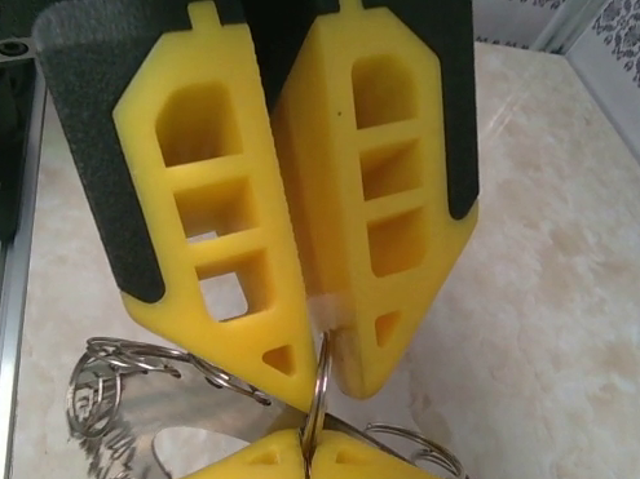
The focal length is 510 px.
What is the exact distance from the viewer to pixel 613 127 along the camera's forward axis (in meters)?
0.724

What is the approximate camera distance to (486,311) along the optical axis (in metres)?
0.452

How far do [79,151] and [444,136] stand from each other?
0.053 metres

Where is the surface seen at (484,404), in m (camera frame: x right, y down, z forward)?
(0.129, 0.130, 0.395)

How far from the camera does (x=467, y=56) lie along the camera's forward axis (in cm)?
8.1

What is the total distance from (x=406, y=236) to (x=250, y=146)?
3.2cm

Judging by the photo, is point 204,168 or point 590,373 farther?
point 590,373

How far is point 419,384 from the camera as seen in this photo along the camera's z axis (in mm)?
388

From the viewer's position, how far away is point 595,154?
2.175ft

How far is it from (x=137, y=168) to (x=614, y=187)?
2.256 ft

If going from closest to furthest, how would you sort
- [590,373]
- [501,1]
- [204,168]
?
[204,168] → [590,373] → [501,1]

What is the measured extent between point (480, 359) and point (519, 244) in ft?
0.497

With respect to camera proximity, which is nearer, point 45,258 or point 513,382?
point 45,258

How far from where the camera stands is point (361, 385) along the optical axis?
0.087 metres

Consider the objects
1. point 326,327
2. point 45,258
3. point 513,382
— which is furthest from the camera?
point 513,382

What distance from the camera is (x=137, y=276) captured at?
2.71 inches

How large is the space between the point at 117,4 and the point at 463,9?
0.050m

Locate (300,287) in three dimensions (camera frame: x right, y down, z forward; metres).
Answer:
(-0.003, 0.007, 0.078)

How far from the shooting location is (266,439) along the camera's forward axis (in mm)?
84

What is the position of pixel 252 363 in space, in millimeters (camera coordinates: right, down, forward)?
(-10, 19, 78)

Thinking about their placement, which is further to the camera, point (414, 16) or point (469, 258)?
point (469, 258)

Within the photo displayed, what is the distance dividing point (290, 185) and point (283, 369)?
33 millimetres

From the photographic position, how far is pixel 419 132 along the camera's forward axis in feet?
0.262
